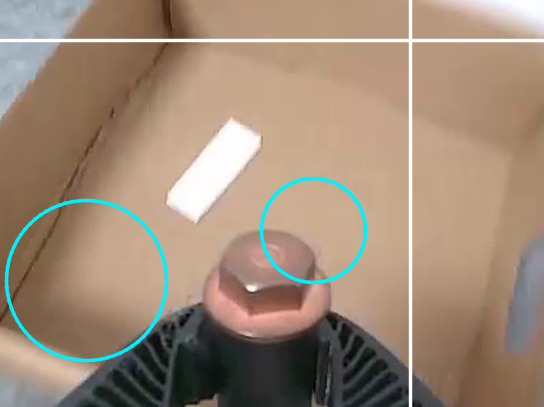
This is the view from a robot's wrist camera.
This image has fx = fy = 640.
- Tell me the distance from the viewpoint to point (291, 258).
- 113 mm
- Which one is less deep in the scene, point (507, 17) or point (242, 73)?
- point (507, 17)
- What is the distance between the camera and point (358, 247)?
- 283 mm
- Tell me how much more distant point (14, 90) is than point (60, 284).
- 48 mm
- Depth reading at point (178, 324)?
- 122 mm
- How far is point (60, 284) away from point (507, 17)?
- 215 mm
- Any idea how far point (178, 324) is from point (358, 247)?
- 171 mm
